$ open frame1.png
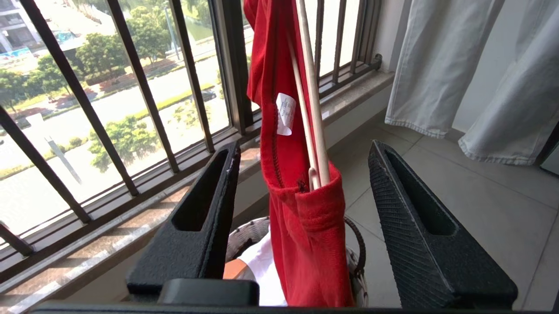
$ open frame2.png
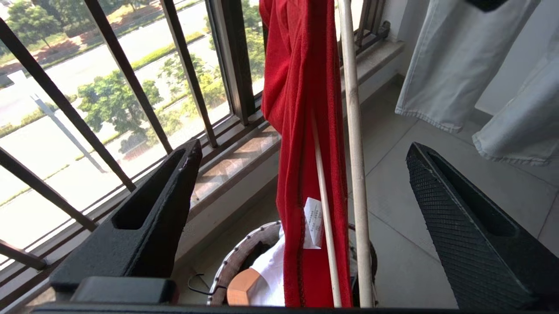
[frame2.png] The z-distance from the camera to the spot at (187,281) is seven hundred seventy-four millimetres.
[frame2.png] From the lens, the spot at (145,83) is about five hundred forty-six millimetres away.
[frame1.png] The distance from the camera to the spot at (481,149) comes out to six hundred thirty-one millimetres.
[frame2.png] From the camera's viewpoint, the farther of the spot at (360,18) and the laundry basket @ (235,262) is the spot at (360,18).
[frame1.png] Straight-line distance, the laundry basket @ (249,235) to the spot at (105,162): three hundred forty-eight millimetres.
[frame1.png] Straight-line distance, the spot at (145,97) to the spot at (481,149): seven hundred twenty-three millimetres.
